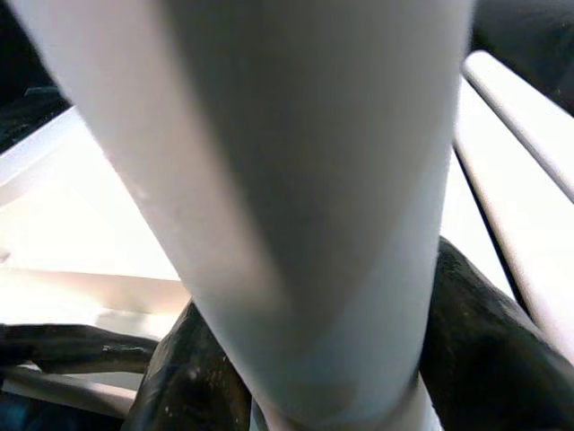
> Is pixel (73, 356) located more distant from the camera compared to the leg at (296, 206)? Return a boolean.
true
